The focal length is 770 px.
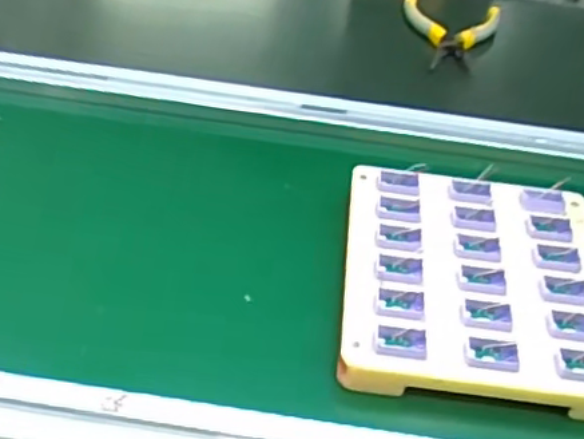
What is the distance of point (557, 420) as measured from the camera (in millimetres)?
472

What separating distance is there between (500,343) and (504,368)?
1.9 cm

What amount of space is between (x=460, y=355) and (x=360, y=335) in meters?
0.06

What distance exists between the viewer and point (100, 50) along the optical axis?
1.24 m

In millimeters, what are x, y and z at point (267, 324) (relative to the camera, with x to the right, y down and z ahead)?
(-19, 81, 594)

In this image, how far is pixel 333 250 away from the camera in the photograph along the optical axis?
57.7 centimetres

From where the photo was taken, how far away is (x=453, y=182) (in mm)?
583

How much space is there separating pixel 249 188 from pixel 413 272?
173mm

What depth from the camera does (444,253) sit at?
523mm

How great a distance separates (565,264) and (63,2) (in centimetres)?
97.5

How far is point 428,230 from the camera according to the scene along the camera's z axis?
0.54 meters

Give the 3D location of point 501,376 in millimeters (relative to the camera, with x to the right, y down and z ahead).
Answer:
(123, 92, 447)

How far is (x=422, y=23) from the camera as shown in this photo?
80.2 cm

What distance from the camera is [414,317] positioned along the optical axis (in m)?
0.47

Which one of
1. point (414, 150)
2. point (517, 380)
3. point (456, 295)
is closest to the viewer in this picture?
point (517, 380)

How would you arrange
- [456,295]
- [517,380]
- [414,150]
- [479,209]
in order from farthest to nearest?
[414,150] > [479,209] > [456,295] > [517,380]

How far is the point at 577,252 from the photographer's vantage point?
52.8cm

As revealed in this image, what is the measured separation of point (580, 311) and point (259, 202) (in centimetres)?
25.5

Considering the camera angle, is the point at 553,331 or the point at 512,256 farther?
the point at 512,256

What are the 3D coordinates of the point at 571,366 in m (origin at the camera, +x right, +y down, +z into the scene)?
(0.168, 0.088, 0.459)

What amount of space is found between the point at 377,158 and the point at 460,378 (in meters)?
0.21
